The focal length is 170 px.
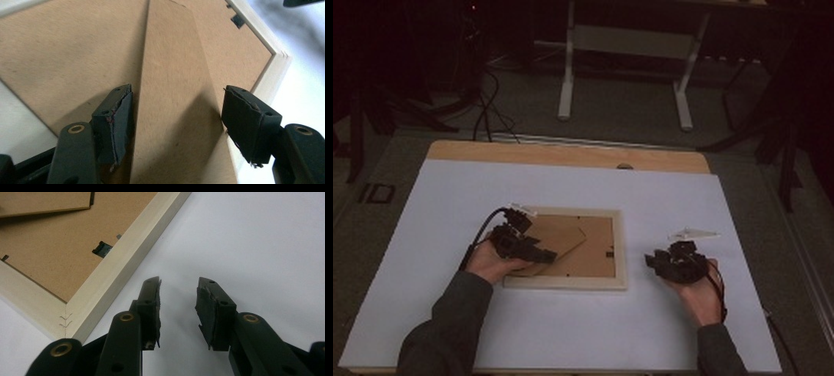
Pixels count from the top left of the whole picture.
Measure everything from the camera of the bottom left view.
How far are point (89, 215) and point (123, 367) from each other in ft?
0.576

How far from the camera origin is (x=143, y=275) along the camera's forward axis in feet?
0.509

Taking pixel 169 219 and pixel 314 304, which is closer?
pixel 314 304

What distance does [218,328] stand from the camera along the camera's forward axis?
0.076 meters

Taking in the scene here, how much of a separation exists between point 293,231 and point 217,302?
0.141 m

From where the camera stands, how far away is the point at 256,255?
5.92 inches

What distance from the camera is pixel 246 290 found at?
137 mm

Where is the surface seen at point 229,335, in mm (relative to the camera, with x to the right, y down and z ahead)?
(31, 23, 76)

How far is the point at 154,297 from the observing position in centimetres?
8.0

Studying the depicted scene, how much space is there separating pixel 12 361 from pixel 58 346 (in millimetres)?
124

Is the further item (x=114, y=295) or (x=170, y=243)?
(x=170, y=243)

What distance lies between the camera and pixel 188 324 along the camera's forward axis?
131 mm

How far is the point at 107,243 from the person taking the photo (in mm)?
159

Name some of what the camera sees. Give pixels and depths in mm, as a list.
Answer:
- small black turn clip [102, 249]: 156 mm

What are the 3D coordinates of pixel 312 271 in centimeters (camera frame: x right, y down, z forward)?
(12.5, -1.0, 13.7)

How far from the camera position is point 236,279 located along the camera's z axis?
14.3cm

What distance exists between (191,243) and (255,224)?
6.7 centimetres
